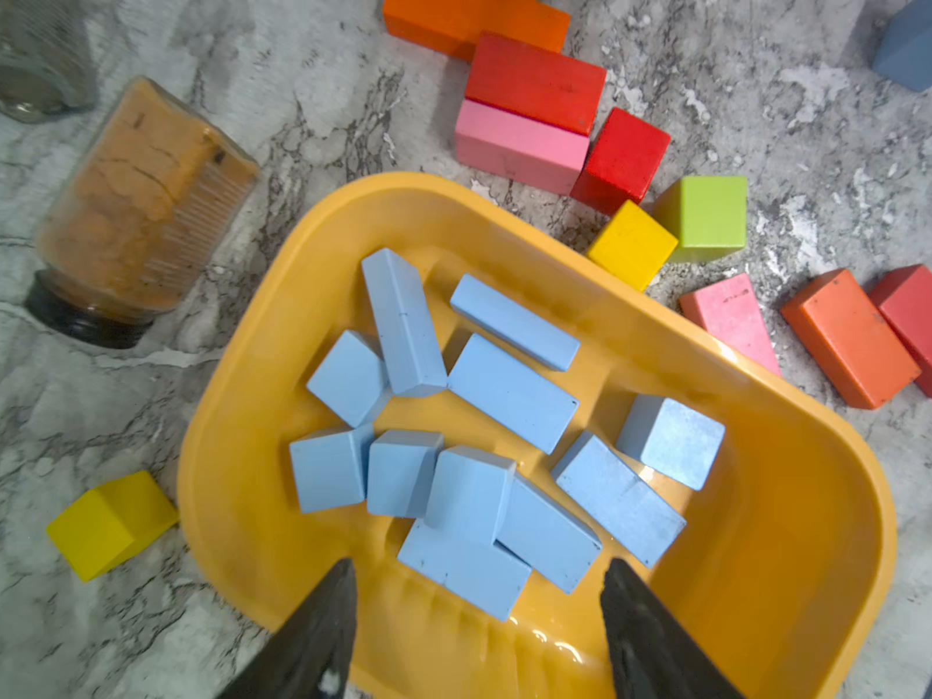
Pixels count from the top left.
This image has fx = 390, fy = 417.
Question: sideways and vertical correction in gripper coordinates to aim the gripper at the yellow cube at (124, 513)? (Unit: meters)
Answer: 0.160 m left, 0.053 m down

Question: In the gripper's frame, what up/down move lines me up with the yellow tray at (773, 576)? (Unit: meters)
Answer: 0.060 m down

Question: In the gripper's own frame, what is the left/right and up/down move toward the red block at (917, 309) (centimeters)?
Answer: 21.1 cm right, 2.3 cm up

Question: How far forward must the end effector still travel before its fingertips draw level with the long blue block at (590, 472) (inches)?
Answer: 3.1 in

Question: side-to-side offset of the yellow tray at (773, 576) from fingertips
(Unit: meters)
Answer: 0.124 m right

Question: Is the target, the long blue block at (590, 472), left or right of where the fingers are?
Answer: right

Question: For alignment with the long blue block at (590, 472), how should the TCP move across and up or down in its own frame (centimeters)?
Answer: 5.5 cm right, 4.0 cm down

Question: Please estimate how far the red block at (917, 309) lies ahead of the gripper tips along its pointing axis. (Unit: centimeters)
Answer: 11.2 cm

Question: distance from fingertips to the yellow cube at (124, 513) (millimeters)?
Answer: 181 mm

